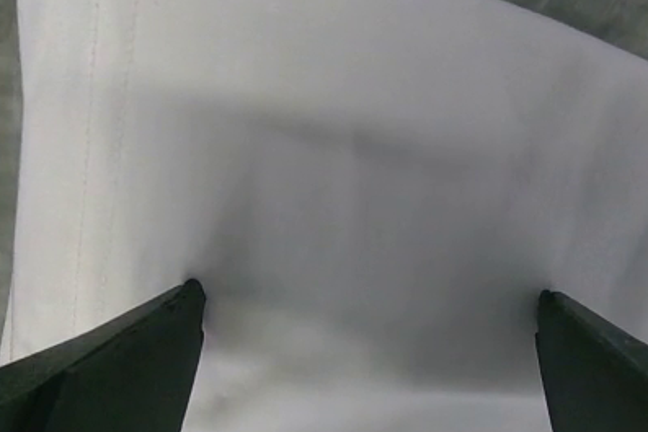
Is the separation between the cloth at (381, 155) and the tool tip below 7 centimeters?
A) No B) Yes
B
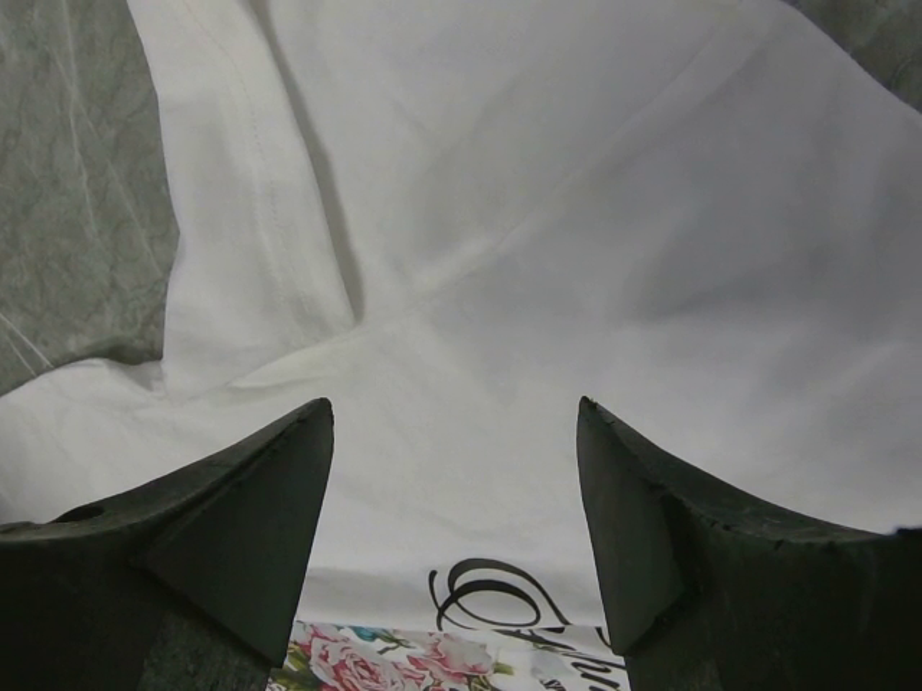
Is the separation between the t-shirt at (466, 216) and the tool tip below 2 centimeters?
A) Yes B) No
B
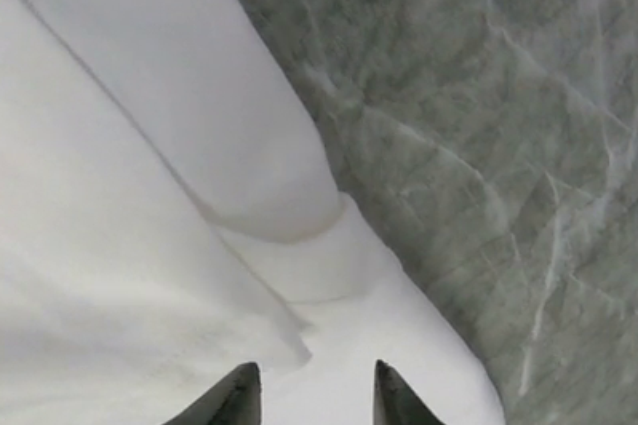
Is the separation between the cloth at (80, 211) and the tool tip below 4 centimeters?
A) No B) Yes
A
